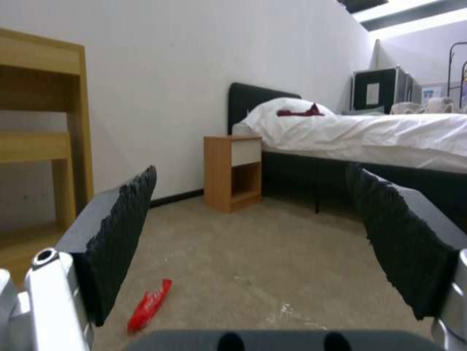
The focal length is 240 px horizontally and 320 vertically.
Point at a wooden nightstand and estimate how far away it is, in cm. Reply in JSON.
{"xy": [232, 157], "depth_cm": 175.1}
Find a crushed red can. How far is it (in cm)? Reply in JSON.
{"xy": [148, 306], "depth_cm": 79.9}
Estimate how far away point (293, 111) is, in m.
2.213
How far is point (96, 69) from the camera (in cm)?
152.8
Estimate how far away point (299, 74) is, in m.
3.216
